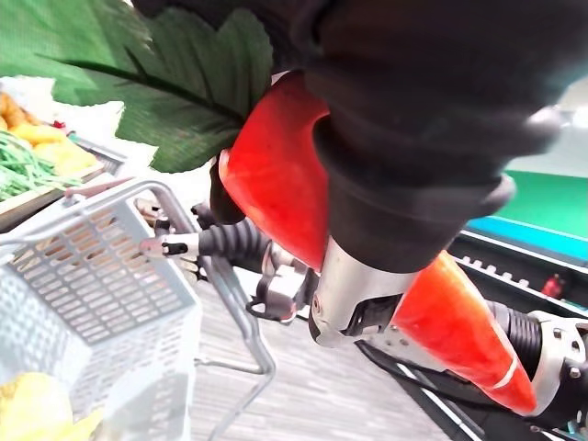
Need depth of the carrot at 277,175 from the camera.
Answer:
8.1 cm.
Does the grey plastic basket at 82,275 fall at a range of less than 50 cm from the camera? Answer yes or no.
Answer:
Yes.
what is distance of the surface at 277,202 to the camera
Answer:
8.5 cm.
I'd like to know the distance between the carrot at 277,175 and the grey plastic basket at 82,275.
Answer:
43.3 cm.
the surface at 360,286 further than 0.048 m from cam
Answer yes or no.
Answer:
Yes.
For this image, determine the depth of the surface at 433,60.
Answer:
4.7 cm.
